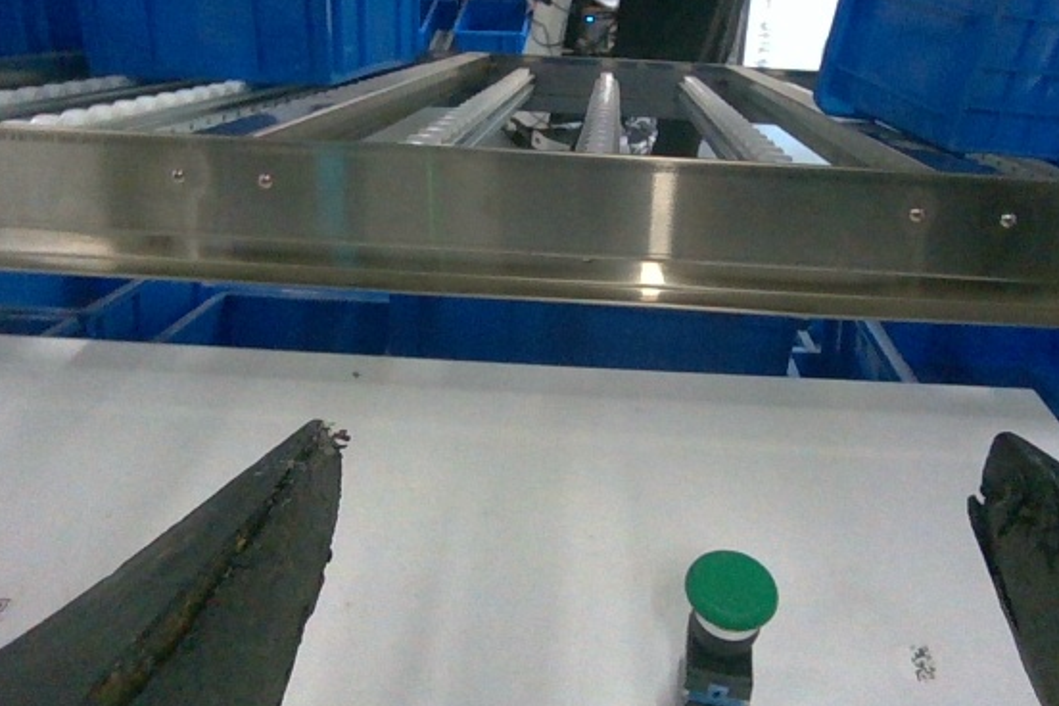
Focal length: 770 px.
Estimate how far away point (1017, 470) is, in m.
0.09
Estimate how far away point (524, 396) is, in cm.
54.2
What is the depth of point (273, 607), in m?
0.08
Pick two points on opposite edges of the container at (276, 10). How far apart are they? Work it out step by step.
True size ≈ 46.3 cm
Edge pixels: (76, 2), (418, 16)
Size in pixels = √((418 − 76)² + (16 − 2)²) = 342 px
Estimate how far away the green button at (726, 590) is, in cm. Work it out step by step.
True size ≈ 3.7 cm
Edge pixels: (687, 590), (777, 590)
Size in pixels = 777 − 687 = 90 px
Distance from the camera = focal length × true size ÷ size in pixels = 770 × 3.7 ÷ 90 = 31.7 cm
